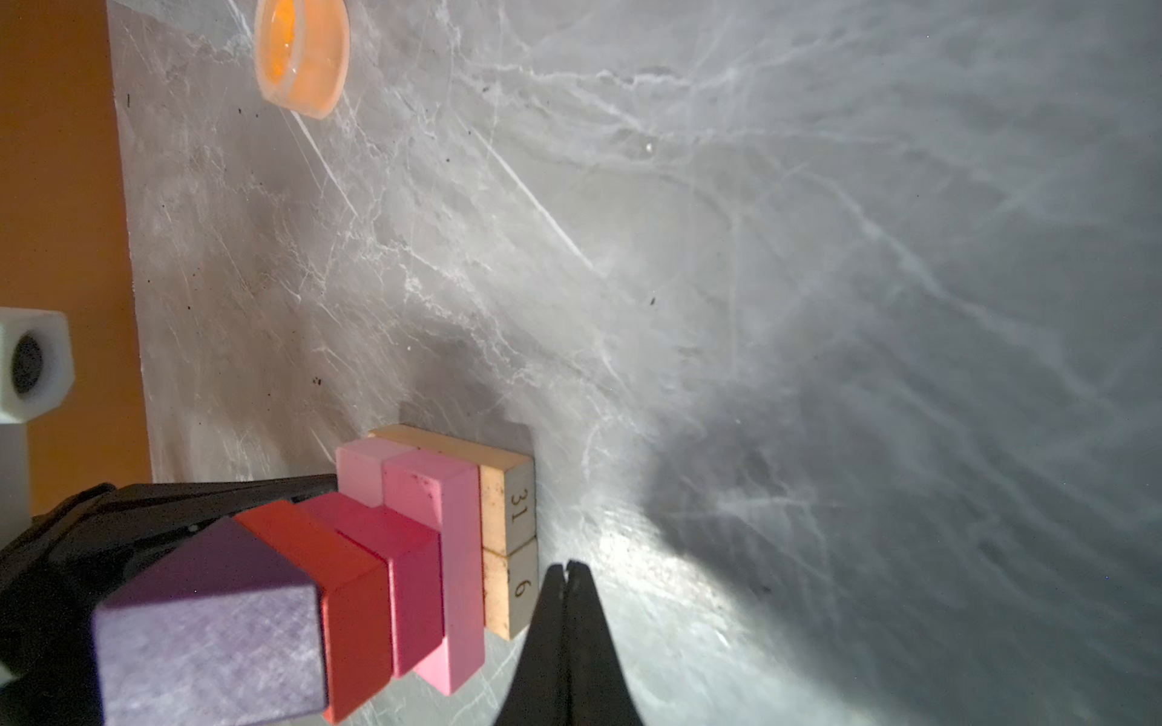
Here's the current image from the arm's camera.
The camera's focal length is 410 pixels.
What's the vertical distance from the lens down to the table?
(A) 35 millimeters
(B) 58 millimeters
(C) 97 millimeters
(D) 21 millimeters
C
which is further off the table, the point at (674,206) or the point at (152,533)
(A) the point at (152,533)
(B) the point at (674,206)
A
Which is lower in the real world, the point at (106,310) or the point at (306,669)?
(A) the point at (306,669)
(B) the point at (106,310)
B
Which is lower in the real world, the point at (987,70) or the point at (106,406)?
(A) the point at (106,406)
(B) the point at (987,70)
B
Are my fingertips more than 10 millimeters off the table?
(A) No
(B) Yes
B
